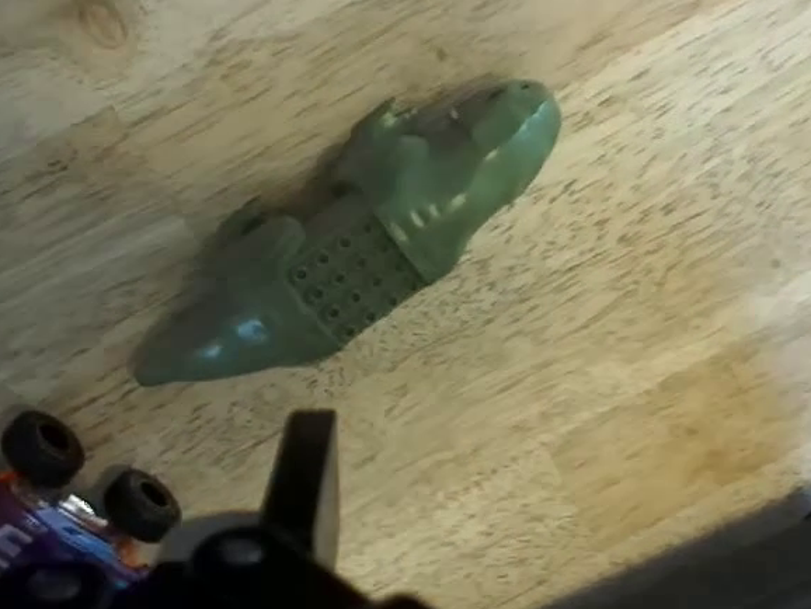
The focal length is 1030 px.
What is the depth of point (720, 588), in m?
0.43
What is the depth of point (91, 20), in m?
0.31
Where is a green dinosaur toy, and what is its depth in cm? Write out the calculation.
Position in the image: (439, 164)
Edge pixels: (148, 385), (548, 90)
Size in pixels = sqrt((548 - 148)^2 + (385 - 90)^2) = 497 px
True size: about 15.8 cm
Distance from the camera = focal length * true size / size in pixels = 1030 * 15.8 / 497 = 32.7 cm
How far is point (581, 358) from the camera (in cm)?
39.3
